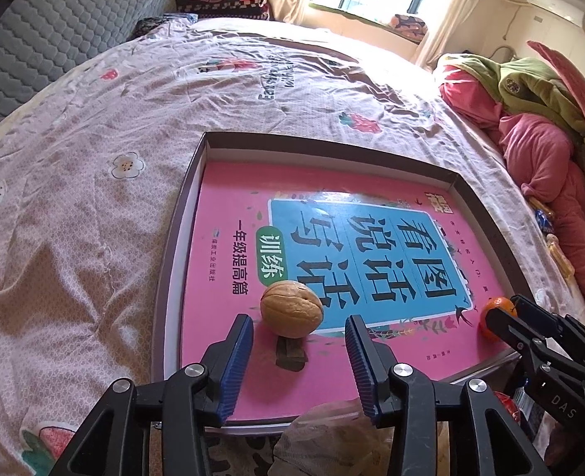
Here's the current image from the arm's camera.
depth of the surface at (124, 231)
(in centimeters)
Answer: Maybe 16.2cm.
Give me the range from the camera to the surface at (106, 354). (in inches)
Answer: Estimated at 4.4in.
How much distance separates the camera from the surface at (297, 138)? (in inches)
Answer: That's 9.2in.
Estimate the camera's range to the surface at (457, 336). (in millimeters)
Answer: Somewhere near 158mm.
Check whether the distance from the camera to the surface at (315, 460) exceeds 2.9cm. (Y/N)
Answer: Y
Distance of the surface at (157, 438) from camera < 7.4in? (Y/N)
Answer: Y
